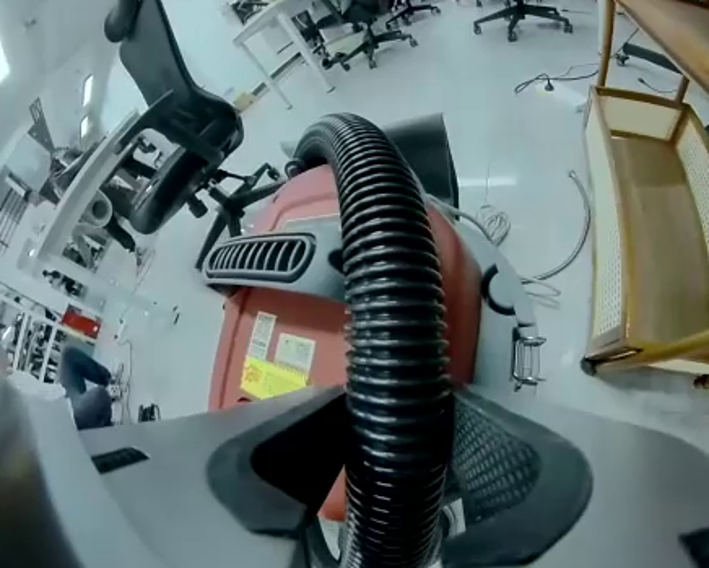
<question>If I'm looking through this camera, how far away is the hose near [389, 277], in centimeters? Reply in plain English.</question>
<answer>Estimated at 7.9 cm.</answer>
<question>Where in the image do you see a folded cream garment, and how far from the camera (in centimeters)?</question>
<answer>No folded cream garment in view, so I can't say.</answer>
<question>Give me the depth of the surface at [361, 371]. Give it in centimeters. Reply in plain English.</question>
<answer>Maybe 8.1 cm.</answer>
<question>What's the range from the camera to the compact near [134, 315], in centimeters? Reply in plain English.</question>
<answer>The camera can't see the compact from here.</answer>
